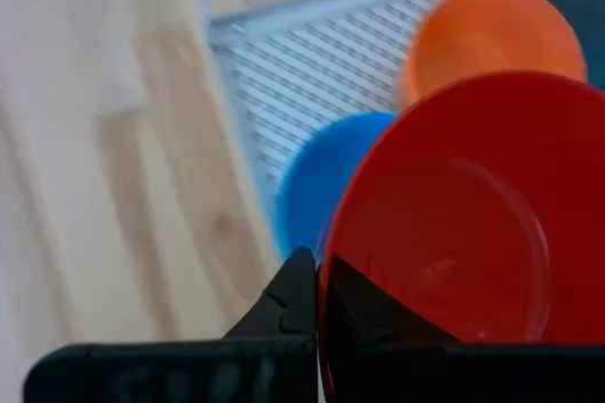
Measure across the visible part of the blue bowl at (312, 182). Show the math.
Physical span ≈ 9.0 cm
Opposite edges: (283, 250), (356, 115)
Span in the image = √((356 − 283)² + (250 − 115)²) = 153 px
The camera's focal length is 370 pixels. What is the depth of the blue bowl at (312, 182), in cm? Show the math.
Distance = focal length × physical span ÷ span in the image = 370 × 9.0 ÷ 153 = 21.8 cm
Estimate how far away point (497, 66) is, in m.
0.26
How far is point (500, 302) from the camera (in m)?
0.14
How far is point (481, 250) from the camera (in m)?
0.14
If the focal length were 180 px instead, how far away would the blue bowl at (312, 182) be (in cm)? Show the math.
Distance = focal length × physical span ÷ span in the image = 180 × 9.0 ÷ 153 = 10.6 cm
